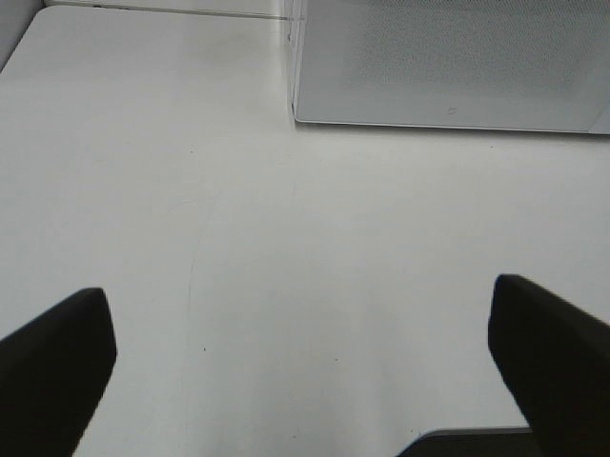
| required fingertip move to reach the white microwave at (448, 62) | right by 16 centimeters, up by 4 centimeters, forward by 41 centimeters |
